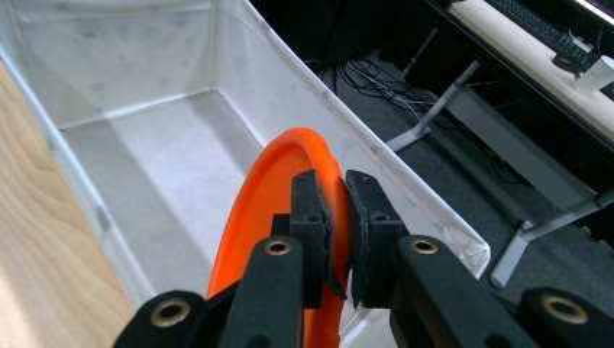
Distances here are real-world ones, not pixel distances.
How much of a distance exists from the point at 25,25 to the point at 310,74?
30.0cm

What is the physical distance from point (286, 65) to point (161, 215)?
0.259 metres

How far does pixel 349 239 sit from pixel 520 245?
1.839 metres

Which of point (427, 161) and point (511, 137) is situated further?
point (427, 161)

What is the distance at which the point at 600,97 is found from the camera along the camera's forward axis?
0.971 meters

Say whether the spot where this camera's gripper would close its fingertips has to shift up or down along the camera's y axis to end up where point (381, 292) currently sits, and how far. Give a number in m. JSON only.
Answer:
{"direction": "down", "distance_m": 0.024}

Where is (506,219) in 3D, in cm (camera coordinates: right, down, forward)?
(107.4, 24.7, 168.4)

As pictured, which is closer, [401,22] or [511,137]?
[511,137]

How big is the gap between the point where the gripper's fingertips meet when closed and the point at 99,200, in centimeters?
18.2

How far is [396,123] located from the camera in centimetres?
183.6

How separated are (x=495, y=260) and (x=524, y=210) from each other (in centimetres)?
46.6

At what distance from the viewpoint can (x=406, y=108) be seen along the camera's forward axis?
194.6 cm

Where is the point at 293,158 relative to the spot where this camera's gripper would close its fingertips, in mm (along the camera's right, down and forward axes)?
(-17, -16, 78)

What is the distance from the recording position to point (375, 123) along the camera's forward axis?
1777 mm

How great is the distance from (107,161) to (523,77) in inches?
39.66

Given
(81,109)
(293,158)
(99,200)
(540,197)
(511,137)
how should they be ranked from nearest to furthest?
1. (293,158)
2. (99,200)
3. (81,109)
4. (511,137)
5. (540,197)

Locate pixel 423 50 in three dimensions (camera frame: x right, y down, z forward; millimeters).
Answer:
(706, -745, 1891)

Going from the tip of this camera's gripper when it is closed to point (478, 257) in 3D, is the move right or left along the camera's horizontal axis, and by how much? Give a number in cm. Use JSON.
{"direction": "right", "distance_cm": 16.5}

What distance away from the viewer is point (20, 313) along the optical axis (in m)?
0.316

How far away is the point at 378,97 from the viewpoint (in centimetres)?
191.4

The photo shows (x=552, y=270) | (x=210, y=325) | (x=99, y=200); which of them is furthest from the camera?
(x=552, y=270)

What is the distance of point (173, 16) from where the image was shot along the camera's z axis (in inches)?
16.25

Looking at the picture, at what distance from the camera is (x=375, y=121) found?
70.37 inches

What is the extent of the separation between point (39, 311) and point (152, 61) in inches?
12.96

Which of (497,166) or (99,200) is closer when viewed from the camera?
(99,200)

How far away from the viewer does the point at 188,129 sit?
501 mm

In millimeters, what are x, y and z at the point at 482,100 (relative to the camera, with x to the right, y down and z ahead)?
(848, -350, 1505)
